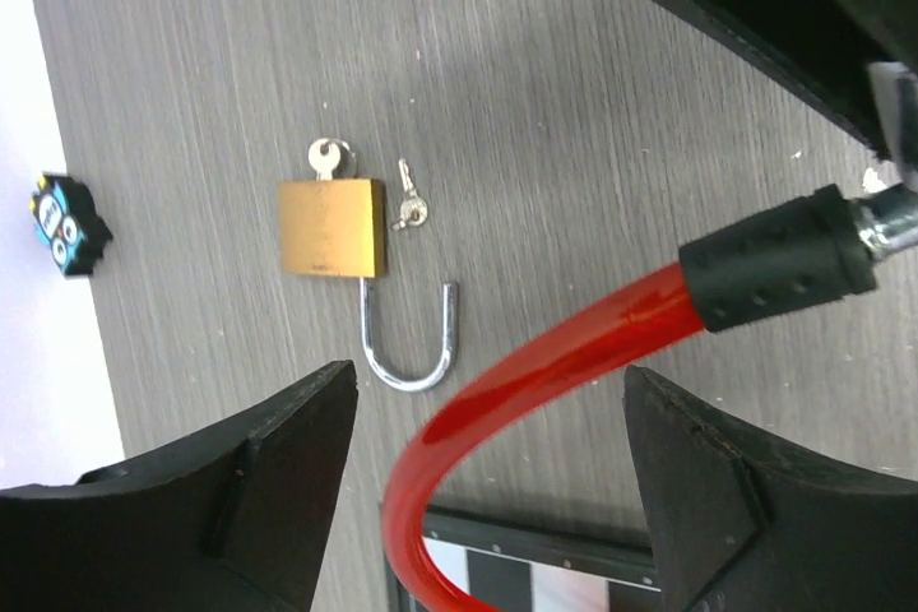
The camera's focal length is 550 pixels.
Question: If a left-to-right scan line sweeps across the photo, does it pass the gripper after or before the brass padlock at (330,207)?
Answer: after

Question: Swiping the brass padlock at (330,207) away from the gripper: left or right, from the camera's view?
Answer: left

